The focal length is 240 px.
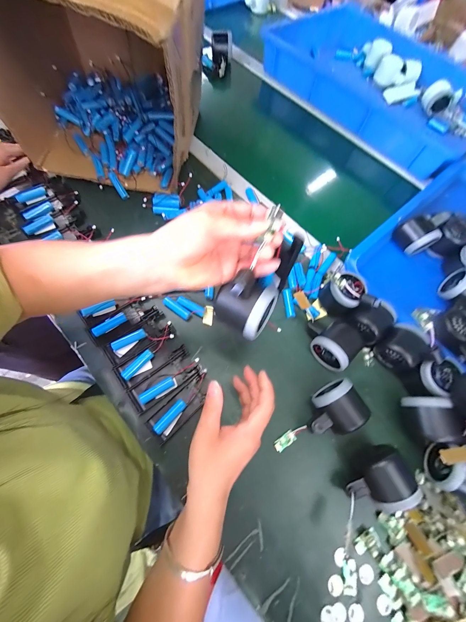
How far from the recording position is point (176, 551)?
22.3 cm

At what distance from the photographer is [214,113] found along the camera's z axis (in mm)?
790

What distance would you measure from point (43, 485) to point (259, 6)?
1.326 m

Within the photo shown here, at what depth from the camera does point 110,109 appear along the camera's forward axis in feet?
1.611

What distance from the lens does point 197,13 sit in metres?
0.372

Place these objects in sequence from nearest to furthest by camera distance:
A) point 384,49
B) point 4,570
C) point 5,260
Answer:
point 4,570
point 5,260
point 384,49

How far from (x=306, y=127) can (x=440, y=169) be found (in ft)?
1.430

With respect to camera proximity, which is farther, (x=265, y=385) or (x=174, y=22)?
(x=174, y=22)

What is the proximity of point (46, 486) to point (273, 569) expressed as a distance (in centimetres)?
27.6

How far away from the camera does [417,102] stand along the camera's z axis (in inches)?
25.73

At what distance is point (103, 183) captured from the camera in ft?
1.538

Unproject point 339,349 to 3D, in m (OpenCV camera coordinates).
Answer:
(0.153, 0.055, 0.341)

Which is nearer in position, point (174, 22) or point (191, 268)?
point (191, 268)

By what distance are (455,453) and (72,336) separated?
21.31 inches

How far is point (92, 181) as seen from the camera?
46.9 centimetres

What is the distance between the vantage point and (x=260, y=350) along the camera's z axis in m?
0.403

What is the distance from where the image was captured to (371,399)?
368 mm

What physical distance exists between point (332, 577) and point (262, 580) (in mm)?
84

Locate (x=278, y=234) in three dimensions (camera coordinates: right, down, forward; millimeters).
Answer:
(41, -69, 215)

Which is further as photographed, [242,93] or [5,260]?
[242,93]

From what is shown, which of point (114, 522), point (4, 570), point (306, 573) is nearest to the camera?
point (4, 570)

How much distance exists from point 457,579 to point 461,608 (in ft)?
0.094

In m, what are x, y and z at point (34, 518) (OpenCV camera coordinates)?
(-0.144, 0.150, 0.174)
